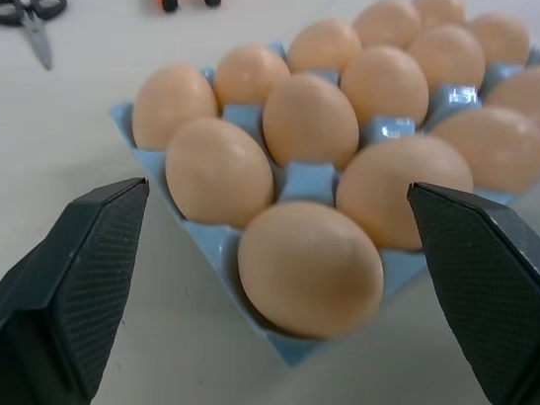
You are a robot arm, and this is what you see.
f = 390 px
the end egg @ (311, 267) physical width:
4.3 centimetres
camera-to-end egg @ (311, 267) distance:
10.8 centimetres
